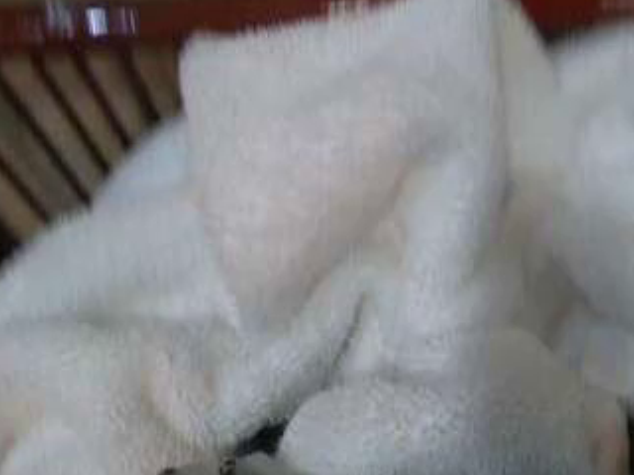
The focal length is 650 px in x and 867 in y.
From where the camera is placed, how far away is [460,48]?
19.8 centimetres

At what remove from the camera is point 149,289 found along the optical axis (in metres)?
0.231

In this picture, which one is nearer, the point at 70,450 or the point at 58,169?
the point at 70,450

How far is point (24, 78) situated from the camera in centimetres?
25.3

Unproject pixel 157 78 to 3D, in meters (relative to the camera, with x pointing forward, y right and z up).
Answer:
(0.240, -0.055, 0.042)

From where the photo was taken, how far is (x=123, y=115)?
25.8 cm

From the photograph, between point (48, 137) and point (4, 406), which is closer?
point (4, 406)

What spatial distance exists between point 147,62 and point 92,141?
52mm

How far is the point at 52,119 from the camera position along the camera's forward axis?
0.878 feet

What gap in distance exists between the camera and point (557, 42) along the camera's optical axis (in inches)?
7.97

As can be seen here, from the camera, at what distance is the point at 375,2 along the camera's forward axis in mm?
205

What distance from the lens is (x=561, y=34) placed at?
20.1cm

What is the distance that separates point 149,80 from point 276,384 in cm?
9.7

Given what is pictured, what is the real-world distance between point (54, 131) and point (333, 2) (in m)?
0.126

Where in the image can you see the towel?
(387,230)

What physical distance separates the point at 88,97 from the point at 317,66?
0.094 meters

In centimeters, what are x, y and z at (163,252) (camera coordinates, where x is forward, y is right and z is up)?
(23.0, -5.0, -0.3)
